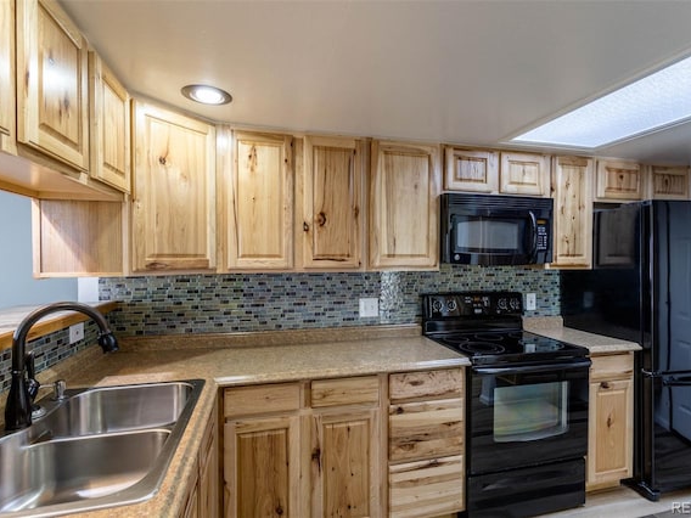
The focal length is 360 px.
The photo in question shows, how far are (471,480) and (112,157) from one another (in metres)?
2.22

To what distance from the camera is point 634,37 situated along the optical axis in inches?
43.1

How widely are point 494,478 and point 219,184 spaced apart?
2.12m

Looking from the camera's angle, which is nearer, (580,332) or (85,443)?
(85,443)

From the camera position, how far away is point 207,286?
2119mm

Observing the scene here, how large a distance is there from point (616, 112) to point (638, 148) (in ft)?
2.21

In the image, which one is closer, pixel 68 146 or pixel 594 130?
pixel 68 146

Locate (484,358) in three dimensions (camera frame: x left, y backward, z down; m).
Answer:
(-0.74, -1.87, 0.52)

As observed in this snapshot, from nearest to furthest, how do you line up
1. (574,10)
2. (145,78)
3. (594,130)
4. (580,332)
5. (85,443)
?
(574,10) < (85,443) < (145,78) < (594,130) < (580,332)

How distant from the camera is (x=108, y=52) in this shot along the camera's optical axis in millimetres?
1265

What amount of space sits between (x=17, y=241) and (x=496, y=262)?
2.55 m

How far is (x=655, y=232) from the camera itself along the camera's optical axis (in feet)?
6.66

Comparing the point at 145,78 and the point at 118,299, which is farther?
the point at 118,299

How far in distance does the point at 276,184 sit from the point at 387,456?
1.52 m

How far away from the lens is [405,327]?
7.74 feet

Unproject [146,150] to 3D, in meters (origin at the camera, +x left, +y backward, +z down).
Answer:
(0.86, -1.62, -0.48)

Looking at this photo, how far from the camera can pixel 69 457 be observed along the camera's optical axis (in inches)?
45.9

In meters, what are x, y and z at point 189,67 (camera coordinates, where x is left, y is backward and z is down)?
(0.57, -1.35, -0.70)

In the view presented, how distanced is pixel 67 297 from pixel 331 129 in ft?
5.54

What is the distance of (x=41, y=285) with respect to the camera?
201 cm

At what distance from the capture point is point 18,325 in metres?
1.24

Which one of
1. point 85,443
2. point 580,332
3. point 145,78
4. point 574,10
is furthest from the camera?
point 580,332

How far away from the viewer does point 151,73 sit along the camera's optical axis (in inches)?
55.2
